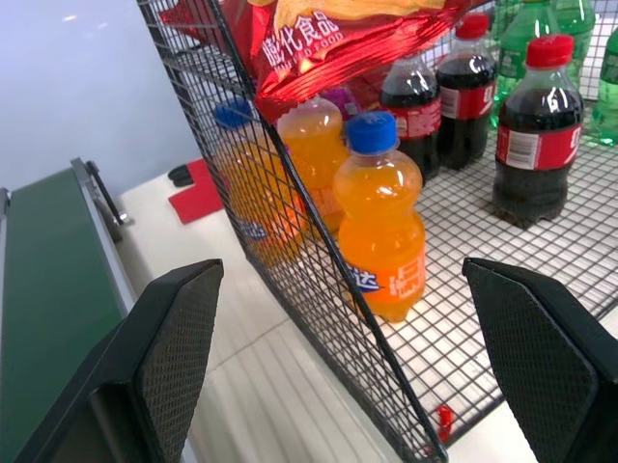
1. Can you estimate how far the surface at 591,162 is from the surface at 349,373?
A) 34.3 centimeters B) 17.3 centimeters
A) 34.3 centimeters
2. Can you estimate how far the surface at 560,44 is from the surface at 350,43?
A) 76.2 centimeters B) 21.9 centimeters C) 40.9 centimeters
B) 21.9 centimeters
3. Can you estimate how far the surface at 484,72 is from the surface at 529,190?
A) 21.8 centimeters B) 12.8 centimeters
B) 12.8 centimeters
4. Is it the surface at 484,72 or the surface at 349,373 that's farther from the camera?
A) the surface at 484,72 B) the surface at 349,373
A) the surface at 484,72
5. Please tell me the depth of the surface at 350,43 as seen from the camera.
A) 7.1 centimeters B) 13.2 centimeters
B) 13.2 centimeters
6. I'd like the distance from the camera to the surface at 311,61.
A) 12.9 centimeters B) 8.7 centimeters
A) 12.9 centimeters
